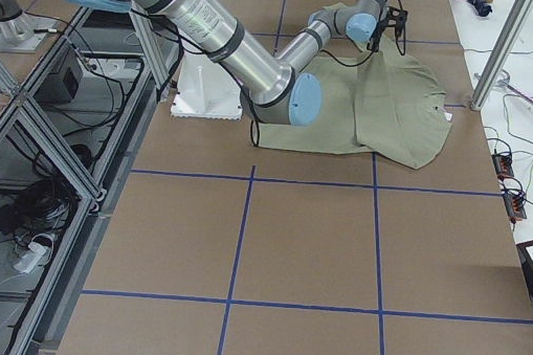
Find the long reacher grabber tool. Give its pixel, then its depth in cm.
(504, 81), 168.1 cm
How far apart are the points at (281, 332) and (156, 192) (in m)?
0.593
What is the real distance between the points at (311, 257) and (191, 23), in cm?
67.0
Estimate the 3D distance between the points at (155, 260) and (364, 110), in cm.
88.3
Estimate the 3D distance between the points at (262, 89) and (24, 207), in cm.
179.5
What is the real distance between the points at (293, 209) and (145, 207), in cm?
45.6
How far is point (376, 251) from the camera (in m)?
1.107
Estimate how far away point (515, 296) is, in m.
1.028
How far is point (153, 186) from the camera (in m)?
1.231
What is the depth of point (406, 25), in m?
1.757
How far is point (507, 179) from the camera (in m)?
1.369
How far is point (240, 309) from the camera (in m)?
1.007
